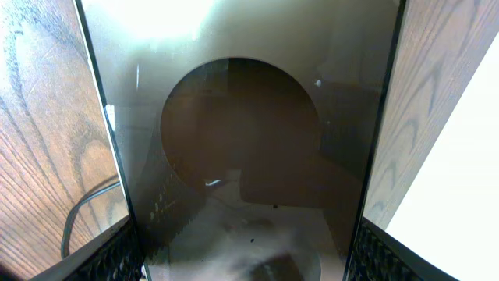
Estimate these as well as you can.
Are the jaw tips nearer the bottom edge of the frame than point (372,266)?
No.
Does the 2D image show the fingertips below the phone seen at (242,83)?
Yes.
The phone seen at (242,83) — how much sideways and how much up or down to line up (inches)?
Left by 0.1 inches / up by 2.2 inches.
